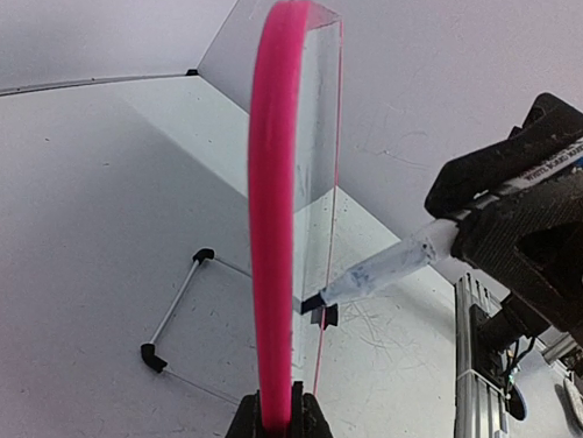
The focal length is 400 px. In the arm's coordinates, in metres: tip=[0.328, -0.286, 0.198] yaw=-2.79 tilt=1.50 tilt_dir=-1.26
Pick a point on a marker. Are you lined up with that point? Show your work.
Marker: pixel (427, 247)
Where the gripper would land if lowered vertically: below the picture
Error right in the picture: about 0.011 m
Error up in the picture: about 0.019 m
Picture right, in the arm's axes = (cos(yaw), sin(yaw)) = (cos(-2.79), sin(-2.79)) = (-0.939, -0.344)
Picture up, in the arm's axes = (-sin(yaw), cos(yaw)) = (0.344, -0.939)
Move = error right * picture right + error up * picture up = 0.011 * (-0.939, -0.344) + 0.019 * (0.344, -0.939) = (-0.004, -0.022) m
Goal = tip + move = (0.328, -0.286) + (-0.004, -0.022) = (0.324, -0.308) m
Distance to move = sqrt((-0.004)^2 + (-0.022)^2) = 0.022 m
Lined up (within 0.02 m)? 0.022 >= 0.02, so no
